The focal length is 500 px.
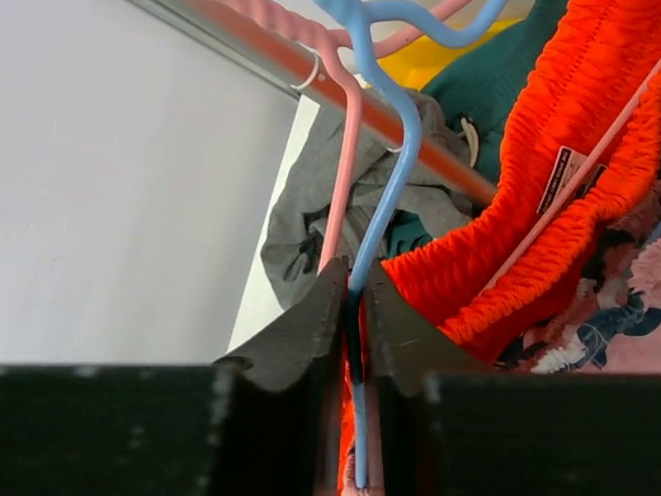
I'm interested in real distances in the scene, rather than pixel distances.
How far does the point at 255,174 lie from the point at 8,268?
0.41m

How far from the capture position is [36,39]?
2.154ft

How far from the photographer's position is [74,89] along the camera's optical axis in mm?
693

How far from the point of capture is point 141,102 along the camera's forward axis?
2.481 ft

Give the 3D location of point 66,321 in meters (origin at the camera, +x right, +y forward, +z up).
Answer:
(-0.372, 0.720, -0.102)

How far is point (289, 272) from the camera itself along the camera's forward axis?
546 millimetres

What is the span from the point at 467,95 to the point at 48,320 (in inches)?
24.42

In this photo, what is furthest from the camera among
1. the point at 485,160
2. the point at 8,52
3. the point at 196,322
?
the point at 196,322

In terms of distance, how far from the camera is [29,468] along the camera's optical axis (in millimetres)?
33

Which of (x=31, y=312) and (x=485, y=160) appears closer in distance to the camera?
(x=485, y=160)

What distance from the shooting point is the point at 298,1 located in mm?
564

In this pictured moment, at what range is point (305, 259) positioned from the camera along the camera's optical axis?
526 mm

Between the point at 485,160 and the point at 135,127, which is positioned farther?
the point at 135,127

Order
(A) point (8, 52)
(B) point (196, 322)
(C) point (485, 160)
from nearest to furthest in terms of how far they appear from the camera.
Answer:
(C) point (485, 160)
(A) point (8, 52)
(B) point (196, 322)

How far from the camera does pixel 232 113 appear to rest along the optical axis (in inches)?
34.00

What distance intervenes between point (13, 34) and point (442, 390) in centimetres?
78.2

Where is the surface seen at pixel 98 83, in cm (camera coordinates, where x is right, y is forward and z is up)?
(-32.8, 71.4, 23.5)

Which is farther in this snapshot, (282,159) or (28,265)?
(282,159)

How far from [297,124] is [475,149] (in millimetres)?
486

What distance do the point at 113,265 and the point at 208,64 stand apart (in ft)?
1.17

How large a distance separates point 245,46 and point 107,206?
22.63 inches

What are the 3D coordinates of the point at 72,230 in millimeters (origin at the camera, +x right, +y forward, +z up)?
(-360, 713, 27)

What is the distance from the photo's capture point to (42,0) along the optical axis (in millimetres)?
656
